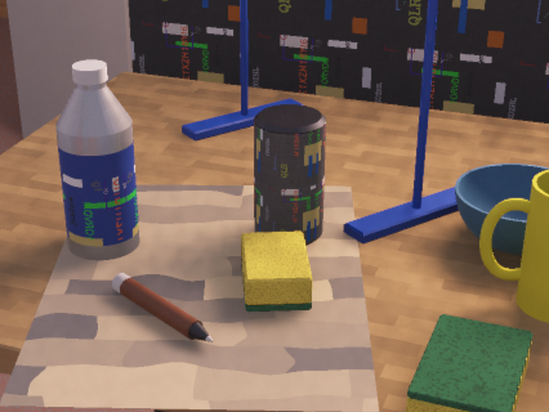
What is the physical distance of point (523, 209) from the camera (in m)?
0.84

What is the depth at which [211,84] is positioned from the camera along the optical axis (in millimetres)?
1372

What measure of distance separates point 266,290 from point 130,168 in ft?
0.58

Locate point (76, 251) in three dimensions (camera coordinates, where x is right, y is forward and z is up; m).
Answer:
(-0.184, 0.944, -0.042)

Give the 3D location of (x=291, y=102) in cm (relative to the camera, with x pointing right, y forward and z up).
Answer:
(2.1, 127.8, 12.9)

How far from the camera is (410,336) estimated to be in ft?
2.73

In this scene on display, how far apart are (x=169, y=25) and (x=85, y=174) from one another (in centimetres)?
56.5

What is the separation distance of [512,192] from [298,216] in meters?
0.22

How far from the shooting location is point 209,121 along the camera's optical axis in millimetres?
1219

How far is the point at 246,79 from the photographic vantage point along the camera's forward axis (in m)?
1.22

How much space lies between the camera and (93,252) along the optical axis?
937 mm

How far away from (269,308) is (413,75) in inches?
22.30

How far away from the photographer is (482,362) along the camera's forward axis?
0.74m

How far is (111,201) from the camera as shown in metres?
0.92

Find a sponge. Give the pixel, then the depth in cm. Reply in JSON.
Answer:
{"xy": [276, 272], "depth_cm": 86.0}

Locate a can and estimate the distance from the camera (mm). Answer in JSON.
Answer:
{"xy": [289, 170], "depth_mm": 924}
